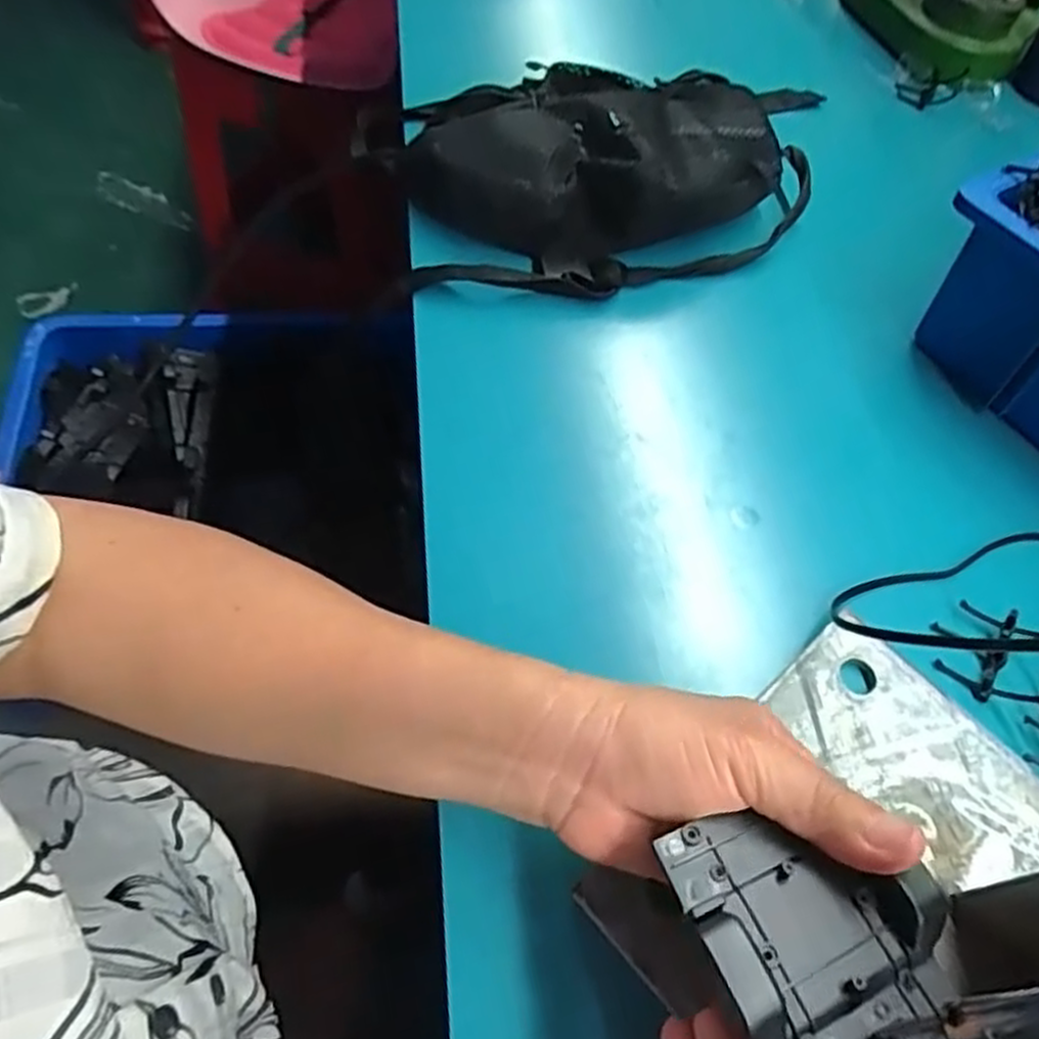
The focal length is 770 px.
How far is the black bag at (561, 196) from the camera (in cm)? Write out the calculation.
Edge pixels: (357, 155), (809, 161)
True size ~ 31.6 cm
Size in pixels = sqrt((809 - 357)**2 + (161 - 155)**2) = 452 px
Depth = focal length * true size / size in pixels = 770 * 31.6 / 452 = 53.8 cm
